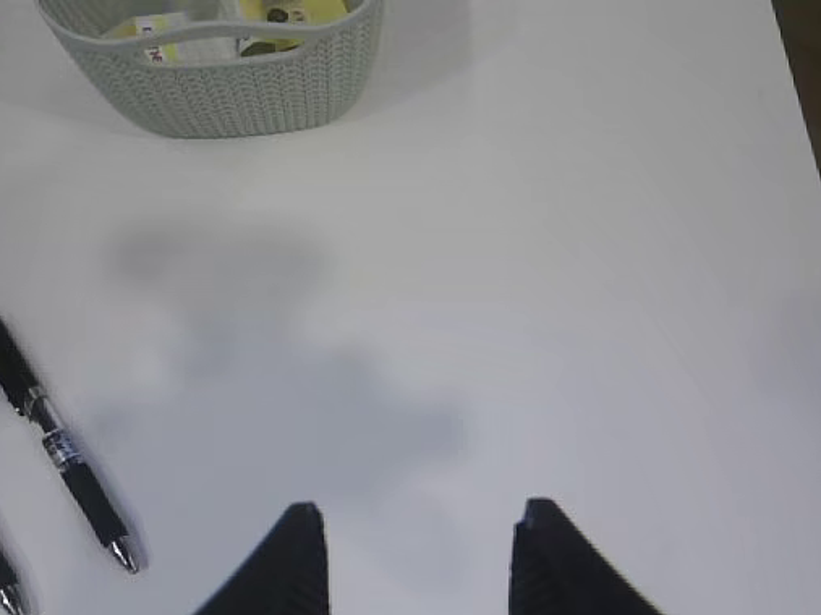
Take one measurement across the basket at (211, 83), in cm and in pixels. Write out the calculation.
True size: about 13.1 cm
Edges: (80, 69), (371, 69)
Size in the image = 371 - 80 = 291 px
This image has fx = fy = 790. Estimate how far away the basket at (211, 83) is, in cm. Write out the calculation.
Distance = focal length * true size / size in the image = 790 * 13.1 / 291 = 35.6 cm
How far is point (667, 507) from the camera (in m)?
0.368
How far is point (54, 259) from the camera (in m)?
0.391
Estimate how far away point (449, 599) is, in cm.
35.2
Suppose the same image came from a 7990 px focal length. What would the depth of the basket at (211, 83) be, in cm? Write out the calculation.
Distance = focal length * true size / size in the image = 7990 * 13.1 / 291 = 359.7 cm
